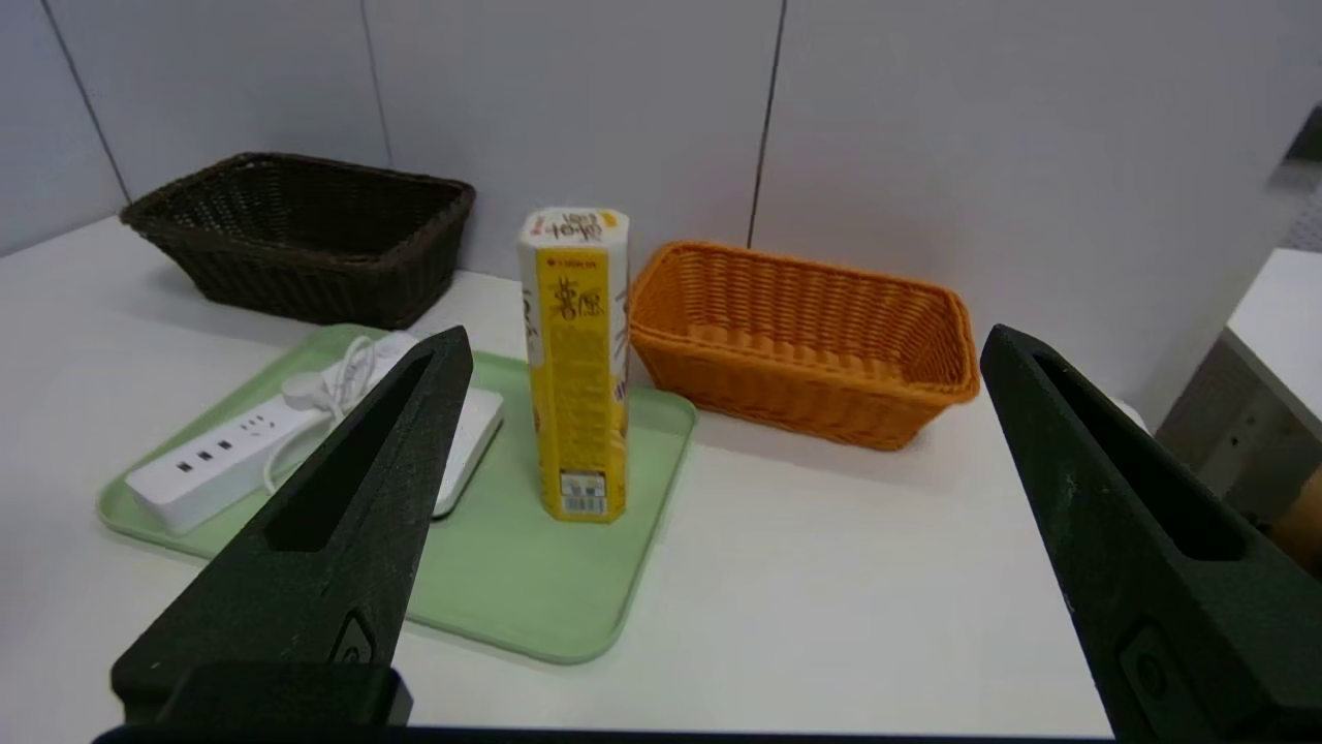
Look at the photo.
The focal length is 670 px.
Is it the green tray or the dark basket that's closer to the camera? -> The green tray
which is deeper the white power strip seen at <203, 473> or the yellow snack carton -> The white power strip
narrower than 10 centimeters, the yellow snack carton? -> Yes
